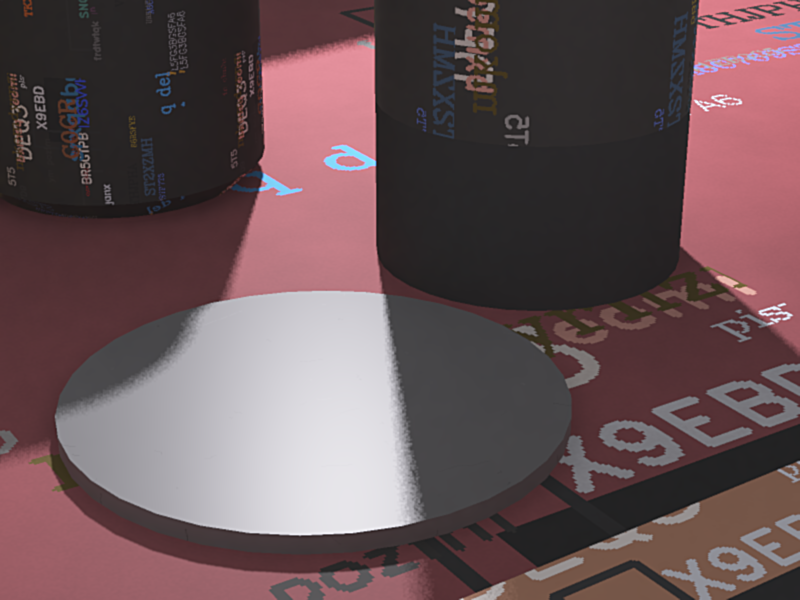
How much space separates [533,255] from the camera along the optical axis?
37.1 centimetres

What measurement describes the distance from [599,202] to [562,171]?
0.012 metres

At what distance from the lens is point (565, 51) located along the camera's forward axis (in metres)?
0.351

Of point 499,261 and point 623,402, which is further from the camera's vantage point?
point 499,261

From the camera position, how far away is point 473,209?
37.0 cm

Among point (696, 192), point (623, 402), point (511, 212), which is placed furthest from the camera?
point (696, 192)

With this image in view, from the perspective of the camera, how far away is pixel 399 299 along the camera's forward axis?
37.3 centimetres

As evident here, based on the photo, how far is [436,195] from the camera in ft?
1.227

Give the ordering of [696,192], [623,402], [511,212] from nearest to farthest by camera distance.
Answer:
[623,402] → [511,212] → [696,192]

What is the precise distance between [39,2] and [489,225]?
0.414ft

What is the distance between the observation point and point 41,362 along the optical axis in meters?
0.353

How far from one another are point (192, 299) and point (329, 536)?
11.3cm

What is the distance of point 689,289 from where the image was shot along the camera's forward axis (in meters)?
0.388

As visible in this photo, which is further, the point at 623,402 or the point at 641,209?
the point at 641,209

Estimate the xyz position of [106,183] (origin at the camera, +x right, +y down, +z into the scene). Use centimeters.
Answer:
(-7.5, -3.0, 41.9)

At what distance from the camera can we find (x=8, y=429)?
0.326m

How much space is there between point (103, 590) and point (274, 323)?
9.9cm

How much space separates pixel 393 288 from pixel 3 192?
0.113 metres

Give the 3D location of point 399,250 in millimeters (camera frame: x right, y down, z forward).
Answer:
(0, -12, 390)

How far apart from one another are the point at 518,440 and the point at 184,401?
68 millimetres

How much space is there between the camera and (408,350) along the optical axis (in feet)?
1.146

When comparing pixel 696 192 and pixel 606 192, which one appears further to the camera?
pixel 696 192

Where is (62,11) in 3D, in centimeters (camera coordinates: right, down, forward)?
(-8.3, -7.1, 40.1)
